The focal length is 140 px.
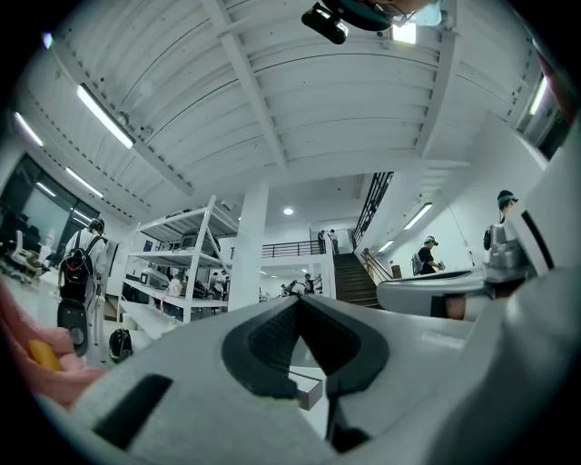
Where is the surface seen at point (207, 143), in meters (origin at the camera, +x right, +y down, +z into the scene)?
(-1.236, -1.235, 1.546)

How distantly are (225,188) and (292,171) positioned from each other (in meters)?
1.200

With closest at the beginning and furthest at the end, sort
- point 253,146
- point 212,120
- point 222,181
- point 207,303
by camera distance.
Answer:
point 207,303 < point 212,120 < point 253,146 < point 222,181

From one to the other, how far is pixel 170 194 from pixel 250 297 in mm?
2762

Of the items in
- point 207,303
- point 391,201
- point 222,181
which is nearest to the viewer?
point 207,303

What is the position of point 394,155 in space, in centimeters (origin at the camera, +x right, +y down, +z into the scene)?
(146.8, -110.6, 161.8)

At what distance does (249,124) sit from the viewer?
1400 mm

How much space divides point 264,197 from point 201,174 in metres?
1.321

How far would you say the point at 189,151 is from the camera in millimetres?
1602

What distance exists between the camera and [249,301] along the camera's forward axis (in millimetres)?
1284

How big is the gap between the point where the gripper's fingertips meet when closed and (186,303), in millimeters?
1221

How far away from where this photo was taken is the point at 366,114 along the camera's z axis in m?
1.242

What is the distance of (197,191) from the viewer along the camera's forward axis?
7.564 ft

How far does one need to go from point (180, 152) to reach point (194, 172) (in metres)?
0.443

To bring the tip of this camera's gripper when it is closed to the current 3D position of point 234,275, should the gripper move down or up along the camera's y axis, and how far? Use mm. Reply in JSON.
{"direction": "down", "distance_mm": 422}

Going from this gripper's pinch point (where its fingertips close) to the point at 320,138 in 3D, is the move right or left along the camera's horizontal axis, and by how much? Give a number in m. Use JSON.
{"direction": "right", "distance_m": 0.320}

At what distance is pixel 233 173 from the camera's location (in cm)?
211.8

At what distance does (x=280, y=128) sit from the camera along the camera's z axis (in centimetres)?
147.5

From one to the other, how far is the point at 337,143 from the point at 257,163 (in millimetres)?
1205

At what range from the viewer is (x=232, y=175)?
2.137 m

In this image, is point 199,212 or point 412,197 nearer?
point 199,212

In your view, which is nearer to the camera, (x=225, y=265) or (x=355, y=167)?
(x=225, y=265)

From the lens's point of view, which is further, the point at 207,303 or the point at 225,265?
the point at 225,265

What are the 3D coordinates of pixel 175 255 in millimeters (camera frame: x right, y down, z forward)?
(-1155, 245, 1069)

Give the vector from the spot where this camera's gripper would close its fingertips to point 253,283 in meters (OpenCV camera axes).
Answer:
(-0.455, 0.525, 1.282)

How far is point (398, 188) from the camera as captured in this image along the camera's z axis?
2.313m

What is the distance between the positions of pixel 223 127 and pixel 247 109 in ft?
1.321
